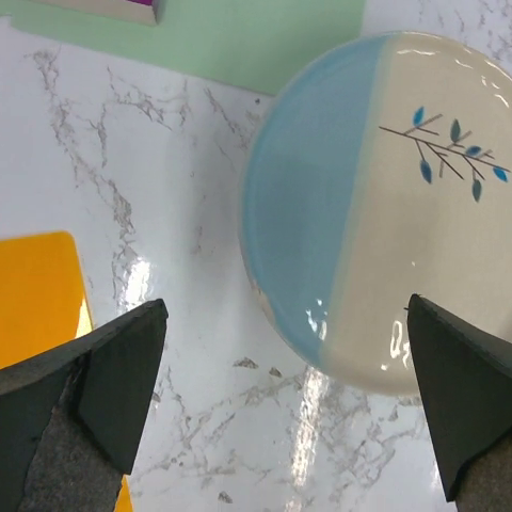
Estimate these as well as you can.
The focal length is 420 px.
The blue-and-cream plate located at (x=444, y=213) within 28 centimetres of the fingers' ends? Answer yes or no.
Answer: yes
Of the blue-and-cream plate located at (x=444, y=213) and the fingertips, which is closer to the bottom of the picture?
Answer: the fingertips
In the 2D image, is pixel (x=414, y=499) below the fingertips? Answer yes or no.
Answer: yes
